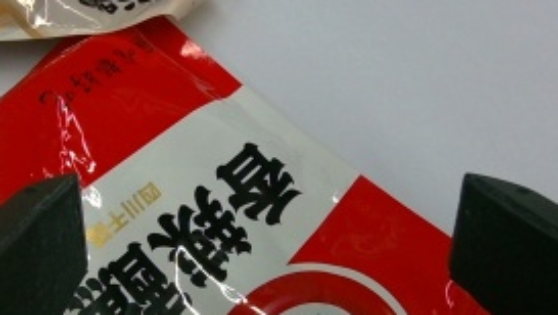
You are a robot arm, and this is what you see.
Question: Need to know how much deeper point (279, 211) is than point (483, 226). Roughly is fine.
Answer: Close to 6 cm.

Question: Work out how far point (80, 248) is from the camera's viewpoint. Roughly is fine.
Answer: Looks like 8 cm.

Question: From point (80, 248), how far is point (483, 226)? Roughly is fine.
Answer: Approximately 8 cm.

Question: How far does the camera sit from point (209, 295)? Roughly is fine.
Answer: Roughly 13 cm.

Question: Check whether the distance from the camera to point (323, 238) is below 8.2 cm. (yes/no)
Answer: no

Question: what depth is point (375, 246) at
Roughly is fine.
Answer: About 16 cm from the camera.

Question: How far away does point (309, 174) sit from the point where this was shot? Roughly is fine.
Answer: 16 cm.

